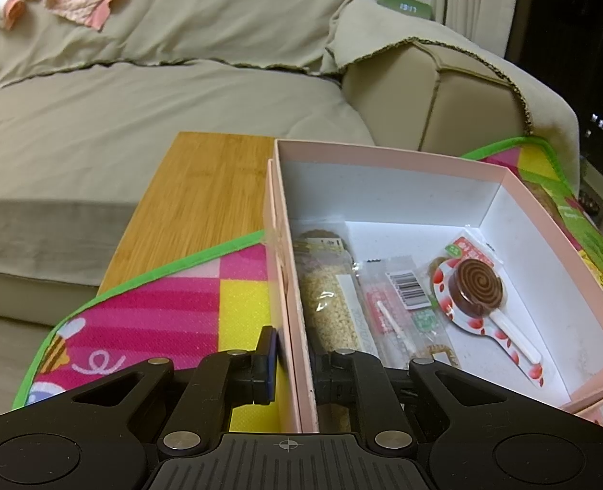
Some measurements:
depth order the spot at [171, 69] vs the pink box at [387, 163] - farther: The spot at [171, 69]
front-most of the spot at [65, 101], the spot at [113, 30]: The spot at [65, 101]
the spot at [191, 11] camera range: 767 mm
camera depth of the spot at [535, 193]: 387 mm
farther of the spot at [258, 315] and the spot at [183, 240]: The spot at [183, 240]
direct distance the pink box at [387, 163]–the spot at [535, 193]: 279 mm
